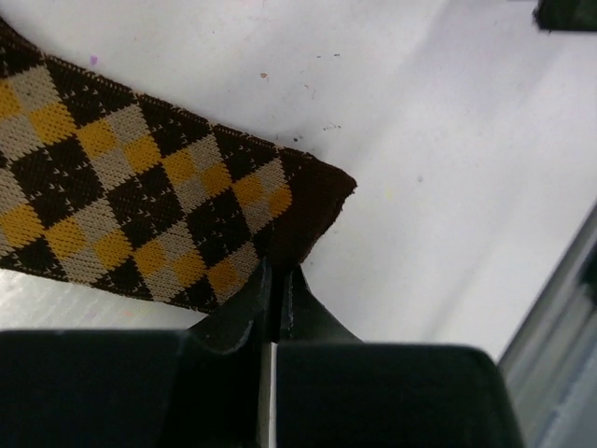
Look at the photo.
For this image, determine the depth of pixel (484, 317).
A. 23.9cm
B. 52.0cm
A

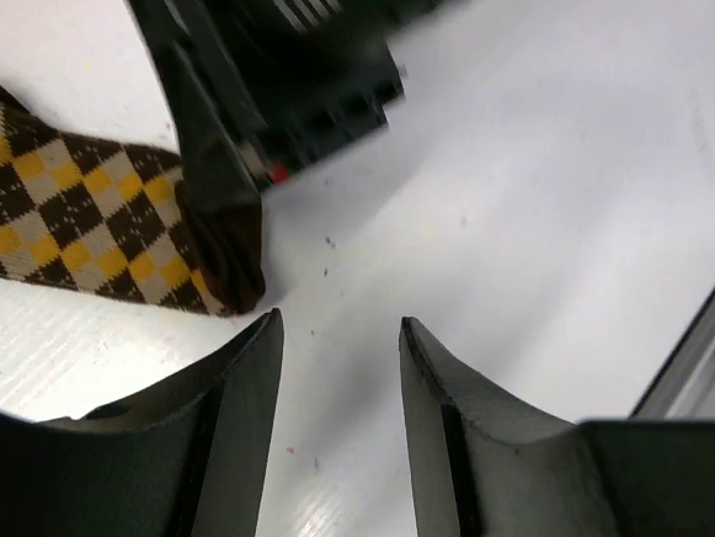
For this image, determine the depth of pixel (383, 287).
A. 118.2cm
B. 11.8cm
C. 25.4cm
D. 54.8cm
C

